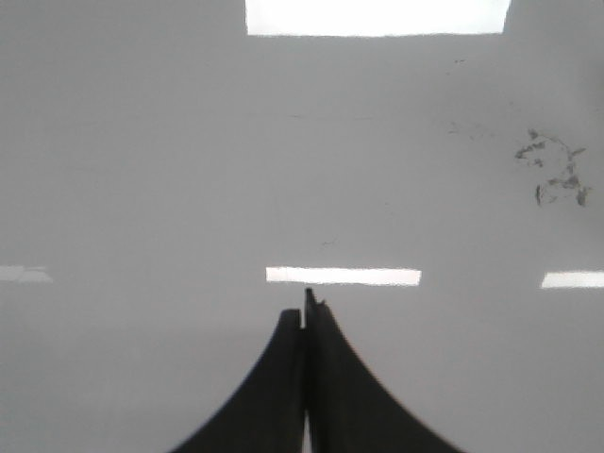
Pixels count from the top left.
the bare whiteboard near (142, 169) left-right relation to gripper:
left
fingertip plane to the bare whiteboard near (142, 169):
24 centimeters
